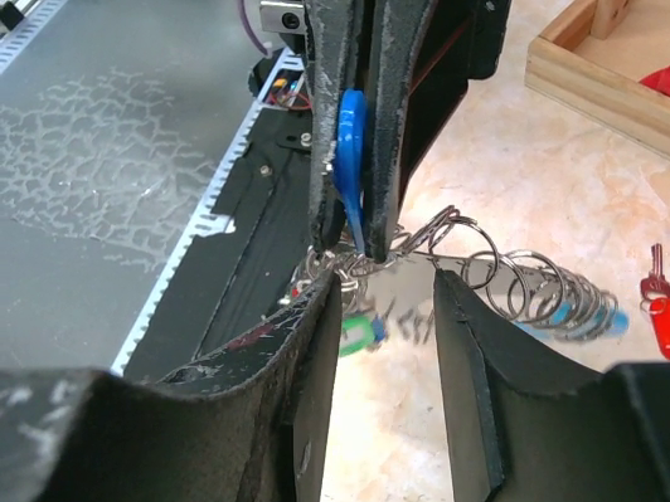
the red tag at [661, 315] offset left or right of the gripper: 20 cm to the right.
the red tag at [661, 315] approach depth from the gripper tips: 10 cm.
